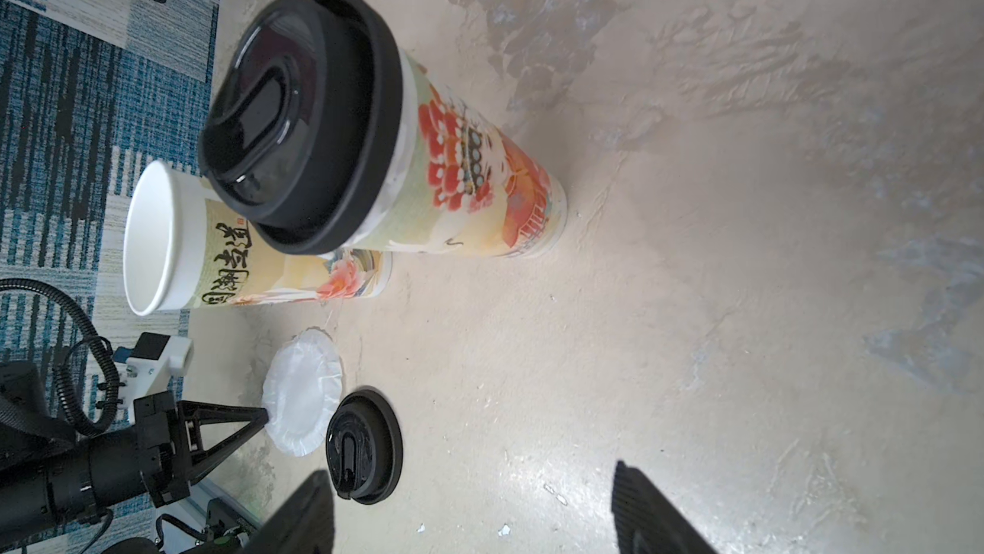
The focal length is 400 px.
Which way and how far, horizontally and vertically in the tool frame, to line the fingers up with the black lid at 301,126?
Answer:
You'd move 5.5 centimeters left and 6.9 centimeters up.
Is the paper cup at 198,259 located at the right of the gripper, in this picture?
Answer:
No
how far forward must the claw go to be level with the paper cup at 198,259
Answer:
Something like 14.9 centimeters.
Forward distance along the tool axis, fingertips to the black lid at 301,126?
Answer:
It's 6.7 centimeters.
